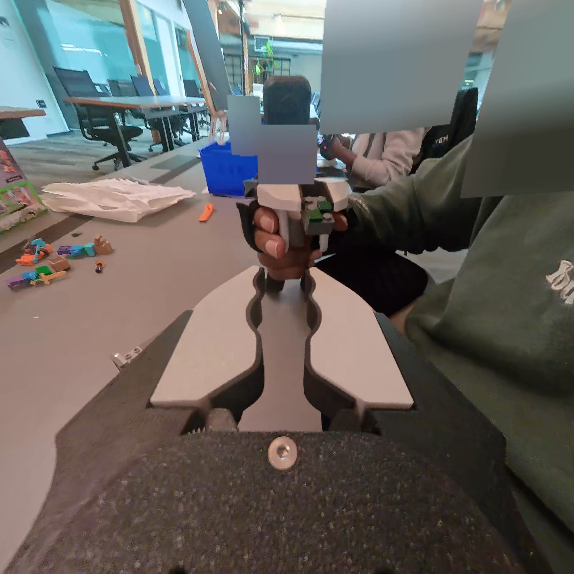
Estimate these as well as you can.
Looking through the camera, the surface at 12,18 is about 367.8 cm away.
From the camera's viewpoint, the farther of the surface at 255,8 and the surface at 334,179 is the surface at 255,8.
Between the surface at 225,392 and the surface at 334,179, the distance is 19.7 cm.
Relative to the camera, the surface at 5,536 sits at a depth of 14.0 cm.
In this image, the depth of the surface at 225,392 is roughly 6.5 cm.
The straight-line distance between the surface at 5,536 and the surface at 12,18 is 683.6 cm.
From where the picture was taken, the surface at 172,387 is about 6.5 cm away.
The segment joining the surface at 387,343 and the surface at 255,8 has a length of 711.7 cm.
